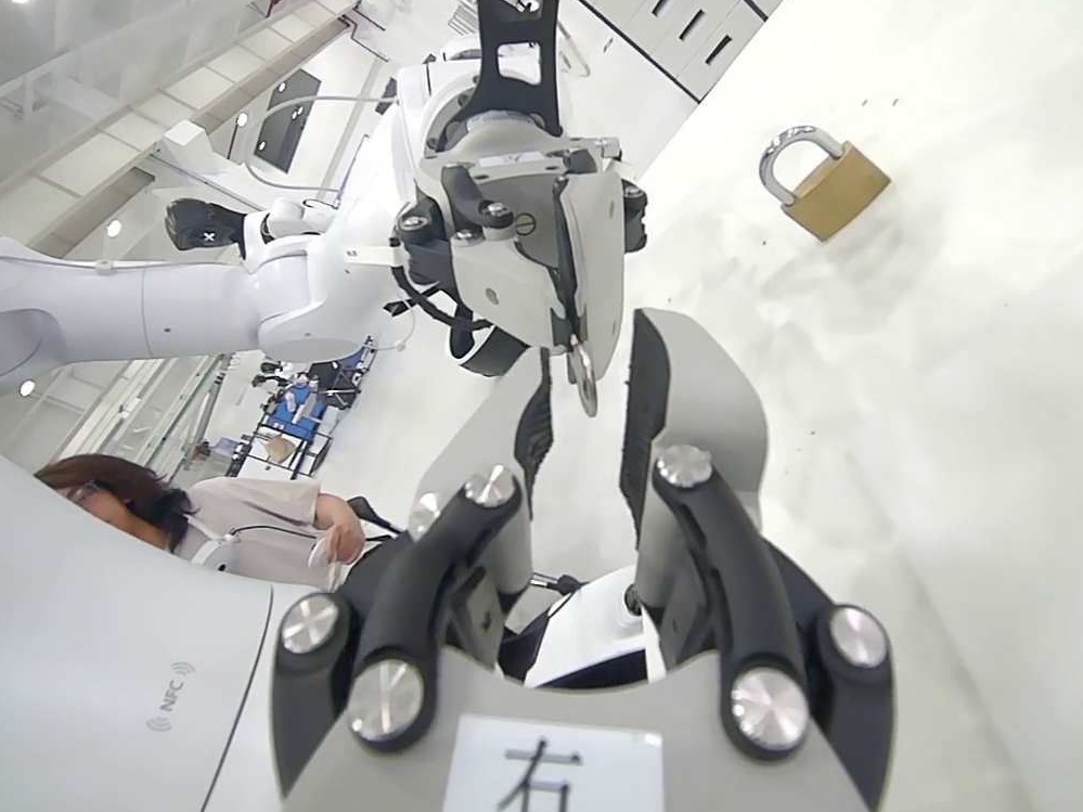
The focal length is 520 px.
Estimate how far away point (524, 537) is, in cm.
8.6
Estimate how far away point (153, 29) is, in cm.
394.5
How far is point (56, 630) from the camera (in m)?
0.288
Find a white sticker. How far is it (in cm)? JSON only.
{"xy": [530, 787], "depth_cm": 5.1}
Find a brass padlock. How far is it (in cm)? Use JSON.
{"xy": [834, 195], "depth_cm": 26.2}
